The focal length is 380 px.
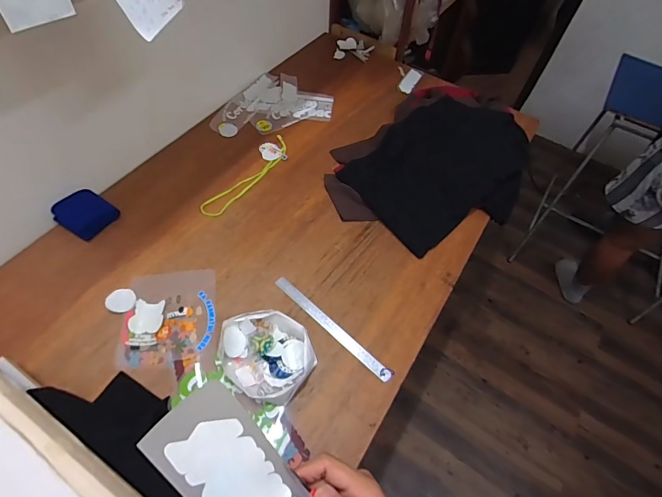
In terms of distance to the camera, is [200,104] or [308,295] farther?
[200,104]

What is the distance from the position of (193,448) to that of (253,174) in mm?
903

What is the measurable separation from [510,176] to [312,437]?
2.969ft

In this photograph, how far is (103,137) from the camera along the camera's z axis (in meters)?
1.02

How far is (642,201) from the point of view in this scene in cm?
127.7

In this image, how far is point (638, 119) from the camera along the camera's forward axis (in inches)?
53.63

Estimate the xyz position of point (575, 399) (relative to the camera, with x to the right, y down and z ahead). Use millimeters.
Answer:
(1026, 634, 1580)

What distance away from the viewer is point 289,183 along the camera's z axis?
3.540 feet

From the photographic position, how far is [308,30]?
1459mm

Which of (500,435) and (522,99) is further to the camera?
(522,99)

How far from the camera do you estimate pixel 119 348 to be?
78.5 cm

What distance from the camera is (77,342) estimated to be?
30.75 inches

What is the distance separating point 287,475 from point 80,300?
751 mm

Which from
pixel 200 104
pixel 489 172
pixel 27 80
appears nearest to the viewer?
pixel 27 80

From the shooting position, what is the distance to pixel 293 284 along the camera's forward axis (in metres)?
0.90

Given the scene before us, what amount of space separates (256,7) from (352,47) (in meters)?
0.44

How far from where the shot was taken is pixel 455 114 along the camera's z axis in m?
1.07

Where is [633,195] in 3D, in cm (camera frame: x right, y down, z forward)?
(105.0, -18.3, 130.5)

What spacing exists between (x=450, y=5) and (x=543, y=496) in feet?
7.16

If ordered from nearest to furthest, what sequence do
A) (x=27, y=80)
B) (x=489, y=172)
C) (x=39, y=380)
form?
(x=39, y=380) < (x=27, y=80) < (x=489, y=172)

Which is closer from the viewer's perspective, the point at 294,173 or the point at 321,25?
the point at 294,173

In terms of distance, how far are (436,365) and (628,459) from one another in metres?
0.84

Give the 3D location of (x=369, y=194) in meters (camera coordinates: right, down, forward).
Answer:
(0.114, -0.159, 1.099)
